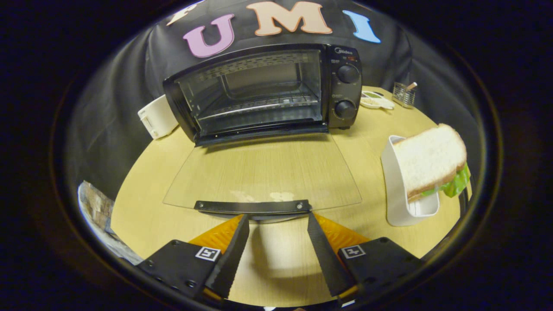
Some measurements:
what depth is the spot at pixel (x=322, y=189) at
[m]
Around 0.185 meters.
What's the z-distance of the spot at pixel (x=338, y=123) from the camera? [m]
About 0.237 meters from the camera.
Estimate the camera's range to the spot at pixel (x=329, y=146). [m]
Around 0.242 meters.
Which is the far one, the spot at pixel (x=228, y=96) or the spot at pixel (x=336, y=97)?
The more distant is the spot at pixel (x=228, y=96).
